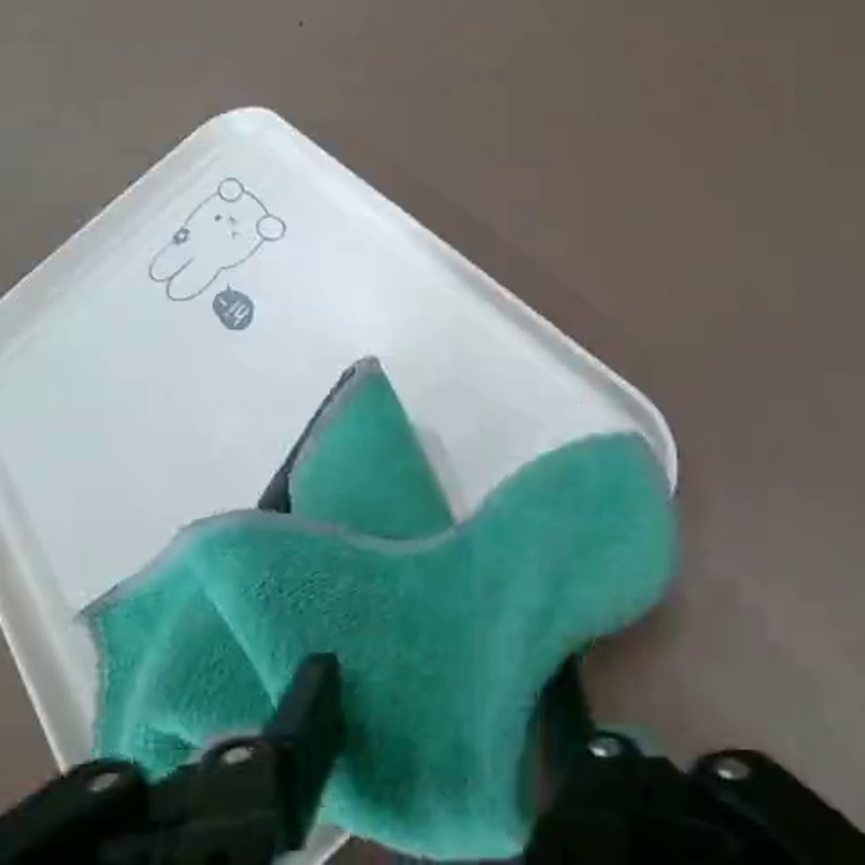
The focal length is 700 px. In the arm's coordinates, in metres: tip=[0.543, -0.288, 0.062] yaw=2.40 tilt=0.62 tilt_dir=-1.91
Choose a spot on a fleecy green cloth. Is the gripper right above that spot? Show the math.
Fleecy green cloth: pixel (388, 615)
Where the gripper would land: (443, 680)
Gap right in the picture: about -0.010 m
Gap up in the picture: about 0.012 m
Picture right, in the arm's axes = (cos(yaw), sin(yaw)) = (cos(2.40), sin(2.40)) = (-0.737, 0.675)
Picture up, in the arm's axes = (-sin(yaw), cos(yaw)) = (-0.675, -0.737)
Move = gap right * picture right + gap up * picture up = -0.010 * (-0.737, 0.675) + 0.012 * (-0.675, -0.737) = (-0.001, -0.016) m
New position = tip + move = (0.543, -0.288) + (-0.001, -0.016) = (0.542, -0.304) m
Length of the move = sqrt((-0.001)^2 + (-0.016)^2) = 0.016 m
Lined up (within 0.02 m)? 0.016 < 0.02, so yes
